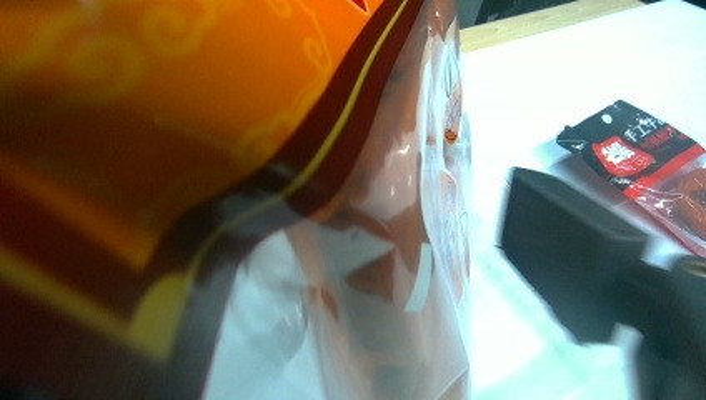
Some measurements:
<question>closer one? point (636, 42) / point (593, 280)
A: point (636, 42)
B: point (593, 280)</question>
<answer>B</answer>
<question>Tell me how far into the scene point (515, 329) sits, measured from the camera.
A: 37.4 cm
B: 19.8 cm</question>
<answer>B</answer>
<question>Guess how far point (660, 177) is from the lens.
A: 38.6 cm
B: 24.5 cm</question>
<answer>B</answer>
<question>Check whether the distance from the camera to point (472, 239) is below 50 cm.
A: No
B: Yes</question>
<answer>B</answer>
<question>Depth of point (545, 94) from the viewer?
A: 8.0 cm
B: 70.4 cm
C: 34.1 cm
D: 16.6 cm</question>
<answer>C</answer>
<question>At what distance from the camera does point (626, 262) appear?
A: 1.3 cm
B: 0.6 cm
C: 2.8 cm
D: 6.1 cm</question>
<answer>D</answer>
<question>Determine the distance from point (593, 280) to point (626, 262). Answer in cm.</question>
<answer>0.7 cm</answer>
